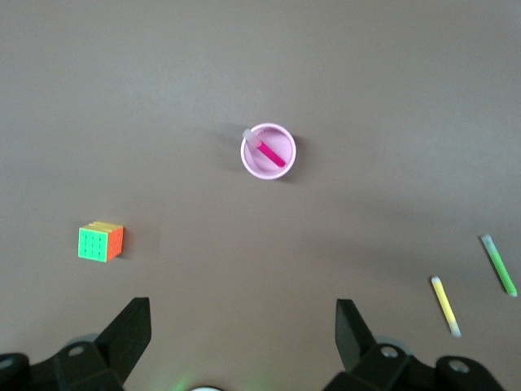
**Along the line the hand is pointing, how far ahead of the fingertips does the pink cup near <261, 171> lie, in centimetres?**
41.1

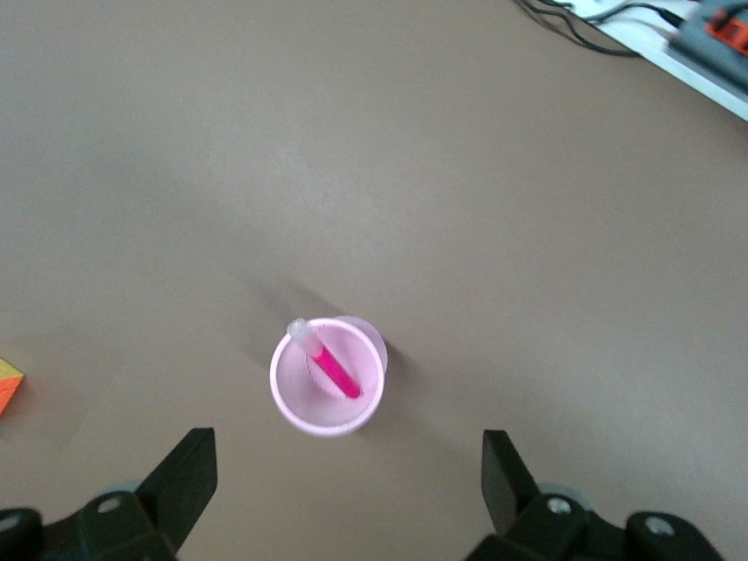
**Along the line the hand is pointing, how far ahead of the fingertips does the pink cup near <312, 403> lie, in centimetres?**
22.0

